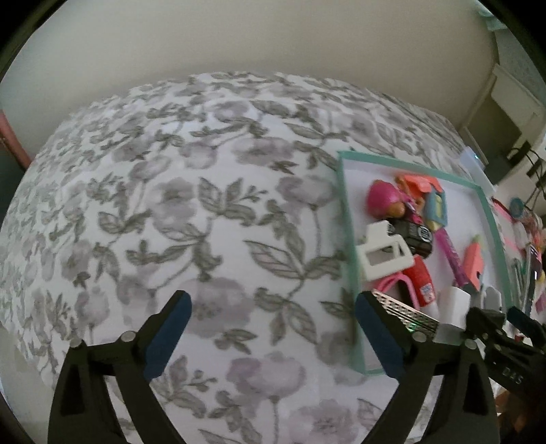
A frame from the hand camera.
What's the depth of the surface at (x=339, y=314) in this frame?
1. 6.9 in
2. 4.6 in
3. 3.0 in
1
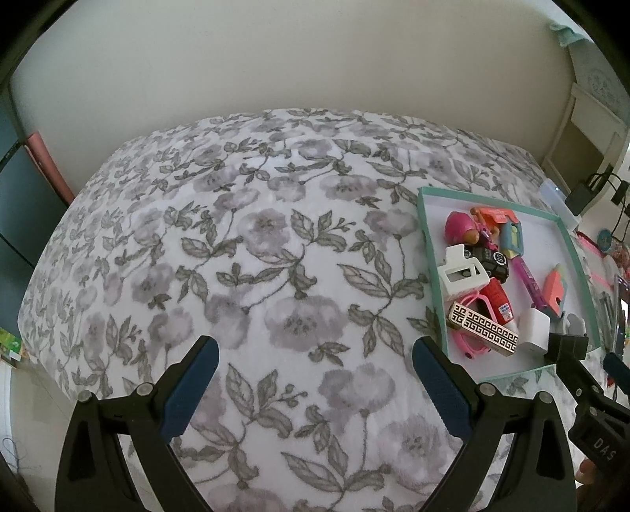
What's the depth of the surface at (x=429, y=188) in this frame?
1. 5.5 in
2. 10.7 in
2
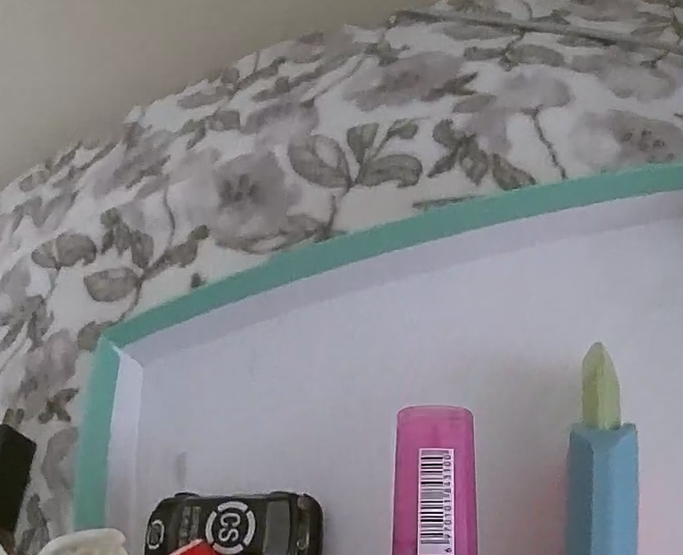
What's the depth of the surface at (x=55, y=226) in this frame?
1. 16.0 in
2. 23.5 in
1
